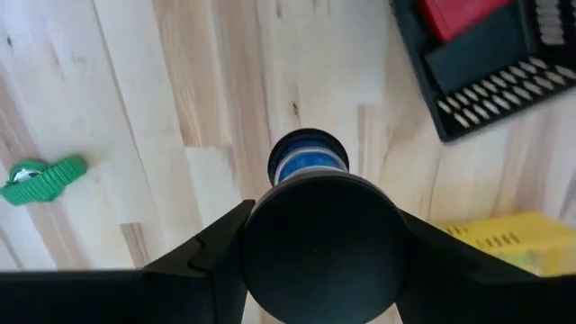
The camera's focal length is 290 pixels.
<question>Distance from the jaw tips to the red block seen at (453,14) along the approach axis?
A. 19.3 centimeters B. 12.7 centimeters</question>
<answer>B. 12.7 centimeters</answer>
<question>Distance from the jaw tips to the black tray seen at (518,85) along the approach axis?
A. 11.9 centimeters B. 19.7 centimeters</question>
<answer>A. 11.9 centimeters</answer>
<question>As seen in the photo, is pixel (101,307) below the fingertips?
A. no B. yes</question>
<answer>B. yes</answer>
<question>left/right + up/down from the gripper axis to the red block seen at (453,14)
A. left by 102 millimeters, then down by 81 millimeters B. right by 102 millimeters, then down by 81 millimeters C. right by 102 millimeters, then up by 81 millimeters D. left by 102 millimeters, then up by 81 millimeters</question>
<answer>C. right by 102 millimeters, then up by 81 millimeters</answer>
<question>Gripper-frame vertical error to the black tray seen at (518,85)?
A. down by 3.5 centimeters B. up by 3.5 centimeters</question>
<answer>B. up by 3.5 centimeters</answer>
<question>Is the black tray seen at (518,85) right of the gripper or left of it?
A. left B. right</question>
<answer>B. right</answer>
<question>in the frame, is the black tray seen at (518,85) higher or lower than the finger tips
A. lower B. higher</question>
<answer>B. higher</answer>
